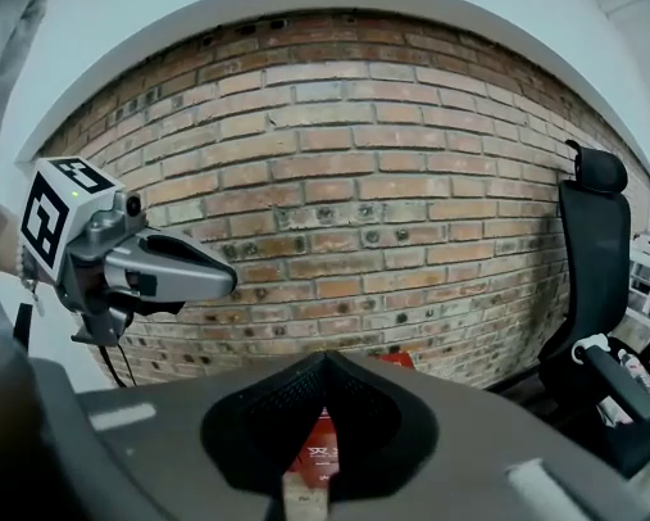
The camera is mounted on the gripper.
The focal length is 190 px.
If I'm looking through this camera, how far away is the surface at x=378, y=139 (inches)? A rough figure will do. 16 inches.
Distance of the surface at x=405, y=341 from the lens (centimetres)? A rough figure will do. 55 centimetres.
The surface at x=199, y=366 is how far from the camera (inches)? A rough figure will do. 22 inches.
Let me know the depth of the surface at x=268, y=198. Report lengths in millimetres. 427 millimetres.
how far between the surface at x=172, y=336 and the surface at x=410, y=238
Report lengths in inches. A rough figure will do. 31 inches.
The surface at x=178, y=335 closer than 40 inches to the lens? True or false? True.
